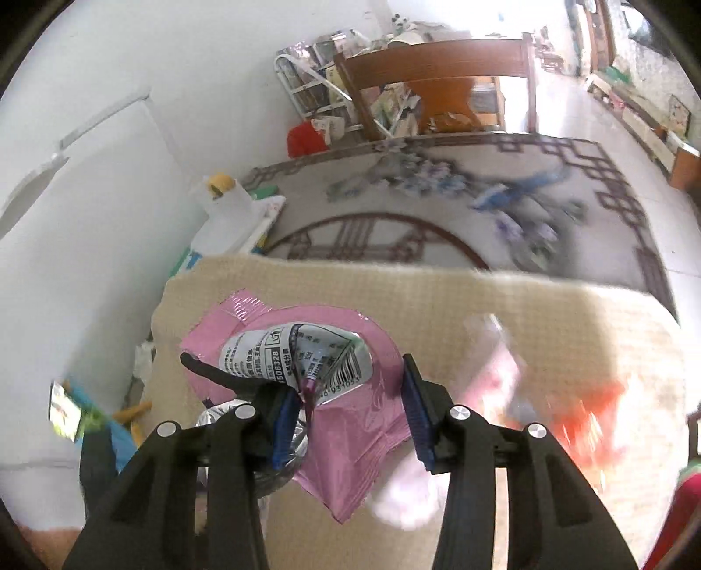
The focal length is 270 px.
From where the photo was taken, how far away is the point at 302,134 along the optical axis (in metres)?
0.82

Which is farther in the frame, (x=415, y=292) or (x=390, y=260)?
(x=390, y=260)

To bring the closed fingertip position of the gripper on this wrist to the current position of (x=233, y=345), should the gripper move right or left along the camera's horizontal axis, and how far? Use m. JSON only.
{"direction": "left", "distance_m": 0.052}

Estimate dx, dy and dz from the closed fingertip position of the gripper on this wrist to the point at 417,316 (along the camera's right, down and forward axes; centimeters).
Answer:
(6.6, -1.6, 13.5)

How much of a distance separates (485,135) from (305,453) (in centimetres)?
54.2

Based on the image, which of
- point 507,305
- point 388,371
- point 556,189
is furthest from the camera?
point 556,189

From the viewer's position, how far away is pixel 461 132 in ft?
1.40

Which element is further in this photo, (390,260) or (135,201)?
(135,201)

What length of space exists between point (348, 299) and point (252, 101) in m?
0.78

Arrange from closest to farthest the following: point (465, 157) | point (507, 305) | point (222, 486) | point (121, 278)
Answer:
point (222, 486)
point (507, 305)
point (465, 157)
point (121, 278)

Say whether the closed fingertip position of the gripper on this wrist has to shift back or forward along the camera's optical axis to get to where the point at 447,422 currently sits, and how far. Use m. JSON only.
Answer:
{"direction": "back", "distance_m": 0.057}

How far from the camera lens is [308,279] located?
34.9cm

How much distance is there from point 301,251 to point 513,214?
301 millimetres

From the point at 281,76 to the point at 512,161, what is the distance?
33.67 inches

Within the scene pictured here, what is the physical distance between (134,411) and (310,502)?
1.259 ft

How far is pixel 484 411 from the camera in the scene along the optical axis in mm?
192

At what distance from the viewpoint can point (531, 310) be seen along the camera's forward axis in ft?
0.72

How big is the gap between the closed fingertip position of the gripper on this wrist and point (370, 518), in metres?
0.16

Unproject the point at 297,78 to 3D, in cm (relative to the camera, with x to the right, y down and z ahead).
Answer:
(-19.1, -77.6, 72.1)

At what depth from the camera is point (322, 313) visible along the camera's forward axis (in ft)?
0.42

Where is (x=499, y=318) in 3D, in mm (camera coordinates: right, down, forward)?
(142, 22, 229)

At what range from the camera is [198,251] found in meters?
0.46

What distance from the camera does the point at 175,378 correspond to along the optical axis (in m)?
0.34

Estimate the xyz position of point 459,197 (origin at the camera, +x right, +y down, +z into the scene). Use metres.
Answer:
(0.150, -0.136, 0.335)

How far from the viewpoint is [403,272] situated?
29.9cm

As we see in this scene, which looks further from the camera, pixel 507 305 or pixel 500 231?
pixel 500 231

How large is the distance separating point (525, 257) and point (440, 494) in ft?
0.82
